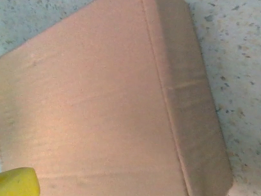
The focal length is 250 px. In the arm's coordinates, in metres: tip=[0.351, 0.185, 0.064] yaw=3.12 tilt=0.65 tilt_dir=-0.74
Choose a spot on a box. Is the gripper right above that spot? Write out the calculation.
Box: pixel (97, 122)
Where the gripper would land: (172, 169)
Gap right in the picture ≈ -0.041 m
Gap up in the picture ≈ 0.016 m
Picture right, in the arm's axes = (cos(yaw), sin(yaw)) = (cos(3.12), sin(3.12)) = (-1.000, 0.022)
Picture up, in the arm's axes = (-sin(yaw), cos(yaw)) = (-0.022, -1.000)
Move = gap right * picture right + gap up * picture up = -0.041 * (-1.000, 0.022) + 0.016 * (-0.022, -1.000) = (0.041, -0.017) m
Target = tip + move = (0.351, 0.185) + (0.041, -0.017) = (0.392, 0.168) m
Distance to move = sqrt(0.041^2 + (-0.017)^2) = 0.044 m
Lined up (within 0.02 m)? 0.044 >= 0.02, so no
